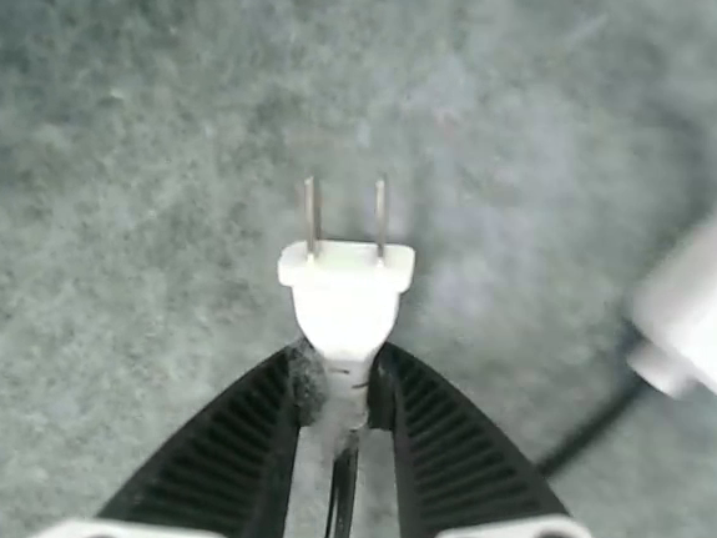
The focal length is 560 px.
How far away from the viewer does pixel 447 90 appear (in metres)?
0.107

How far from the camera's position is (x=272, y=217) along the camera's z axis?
11.6 cm

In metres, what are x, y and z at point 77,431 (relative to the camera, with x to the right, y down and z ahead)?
(-0.064, 0.037, 0.132)

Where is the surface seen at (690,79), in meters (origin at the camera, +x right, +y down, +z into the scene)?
(0.065, -0.037, 0.107)

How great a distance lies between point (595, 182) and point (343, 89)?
5.5 cm

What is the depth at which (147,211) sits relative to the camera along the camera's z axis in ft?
0.377

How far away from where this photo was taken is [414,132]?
110mm

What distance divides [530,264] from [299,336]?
0.053m

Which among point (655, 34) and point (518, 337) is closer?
point (655, 34)

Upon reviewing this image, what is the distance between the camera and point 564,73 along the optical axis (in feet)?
0.349

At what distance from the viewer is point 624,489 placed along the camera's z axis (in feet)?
0.465

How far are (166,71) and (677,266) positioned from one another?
0.351 ft

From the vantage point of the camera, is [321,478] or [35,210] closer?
[35,210]

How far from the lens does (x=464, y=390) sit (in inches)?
5.13

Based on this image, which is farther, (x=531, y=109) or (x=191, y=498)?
(x=531, y=109)

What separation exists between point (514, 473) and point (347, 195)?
6.0cm

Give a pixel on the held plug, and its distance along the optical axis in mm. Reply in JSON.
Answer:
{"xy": [346, 280], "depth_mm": 103}

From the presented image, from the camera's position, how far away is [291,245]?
0.381 feet
